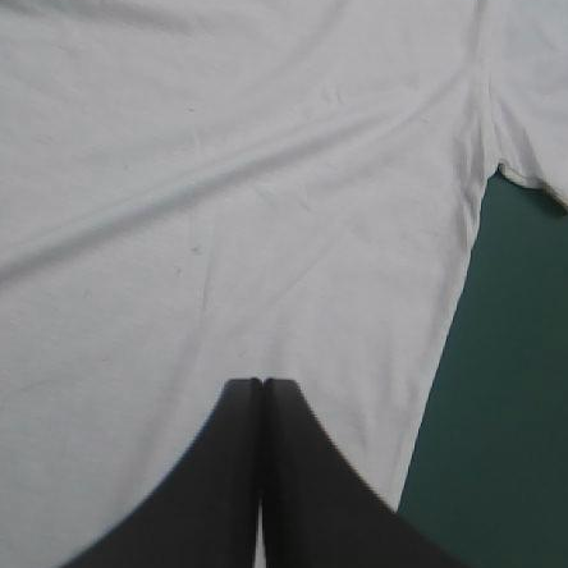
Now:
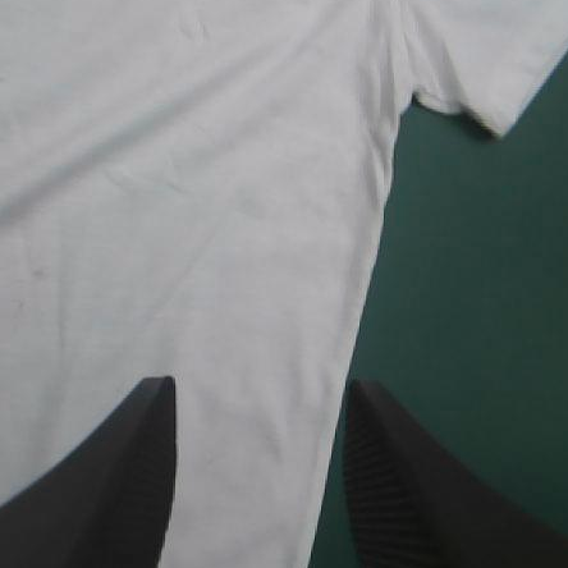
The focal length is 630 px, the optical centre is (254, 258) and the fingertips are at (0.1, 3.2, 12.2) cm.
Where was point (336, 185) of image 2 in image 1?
[431, 227]
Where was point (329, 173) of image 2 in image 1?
[426, 216]
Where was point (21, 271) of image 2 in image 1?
[182, 246]
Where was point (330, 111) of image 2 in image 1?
[430, 169]
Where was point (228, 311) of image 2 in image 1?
[335, 310]
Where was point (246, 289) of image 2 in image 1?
[351, 295]
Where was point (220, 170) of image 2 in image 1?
[340, 199]
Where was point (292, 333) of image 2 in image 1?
[385, 339]
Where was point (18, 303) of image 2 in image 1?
[177, 269]
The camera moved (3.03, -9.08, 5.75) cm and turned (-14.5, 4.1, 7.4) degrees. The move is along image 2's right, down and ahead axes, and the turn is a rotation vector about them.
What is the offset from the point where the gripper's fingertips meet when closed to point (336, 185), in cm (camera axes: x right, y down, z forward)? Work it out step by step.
Same point in image 1: (431, 227)
Lens distortion: small
Corrected for the turn = (431, 227) rotated by (14.5, -4.1, -7.4) degrees = (375, 43)
Shift in y = 43 - 185 = -142 px
Pixels from centre = 43 - 258 = -215 px
Depth = (focal length · move down - pixels from centre · move ahead) / shift = (630 · (-9.08) - (-215) · 5.75) / (-142) = (-5720.4 - (-1236.25)) / (-142) = -4484.15 / (-142) = 31.6 cm
Right of the camera = (x - centre x) · depth / focal length = (336 - 254) · 31.6 / 630 = 4.1 cm
Down from the camera = (y - centre y) · depth / focal length = (185 - 258) · 31.6 / 630 = -3.7 cm
From the fingertips = (right, down, depth) - fingertips = (4.1, -3.7, 31.6) - (0.1, 3.2, 12.2) = (4.0, -6.9, 19.4) cm
Between the fingers? no
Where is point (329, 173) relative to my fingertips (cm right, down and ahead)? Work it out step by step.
Same point in image 1: (426, 216)
Lens distortion: small
Corrected for the turn = (426, 216) rotated by (14.5, -4.1, -7.4) degrees = (369, 32)
Shift in y = 32 - 173 = -141 px
Pixels from centre = 32 - 258 = -226 px
Depth = (focal length · move down - pixels from centre · move ahead) / shift = (630 · (-9.08) - (-226) · 5.75) / (-141) = (-5720.4 - (-1299.5)) / (-141) = -4420.9 / (-141) = 31.4 cm
Right of the camera = (x - centre x) · depth / focal length = (329 - 254) · 31.4 / 630 = 3.7 cm
Down from the camera = (y - centre y) · depth / focal length = (173 - 258) · 31.4 / 630 = -4.2 cm
From the fingertips = (right, down, depth) - fingertips = (3.7, -4.2, 31.4) - (0.1, 3.2, 12.2) = (3.6, -7.4, 19.2) cm
Between the fingers? no
